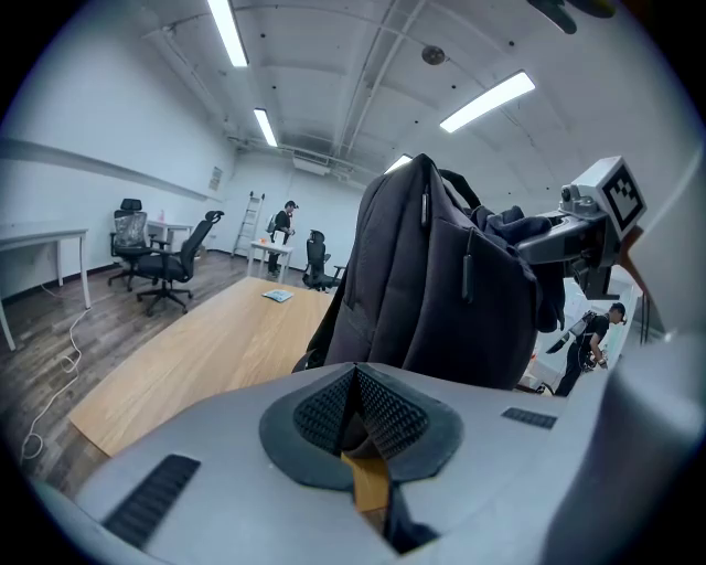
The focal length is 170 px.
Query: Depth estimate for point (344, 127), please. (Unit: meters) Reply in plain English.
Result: Roughly 2.60 m.
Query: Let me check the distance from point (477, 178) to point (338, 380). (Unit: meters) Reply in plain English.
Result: Around 5.04 m, point to point.
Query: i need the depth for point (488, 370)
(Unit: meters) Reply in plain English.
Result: Somewhere near 0.12 m.
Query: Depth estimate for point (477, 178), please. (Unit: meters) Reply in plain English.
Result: The depth is 3.16 m.
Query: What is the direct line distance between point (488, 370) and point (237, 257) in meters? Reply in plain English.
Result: I'd say 5.25 m.
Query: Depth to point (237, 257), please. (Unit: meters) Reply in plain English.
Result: Close to 4.08 m.
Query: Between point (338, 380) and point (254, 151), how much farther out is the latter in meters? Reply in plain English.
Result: Roughly 3.44 m farther from the camera.
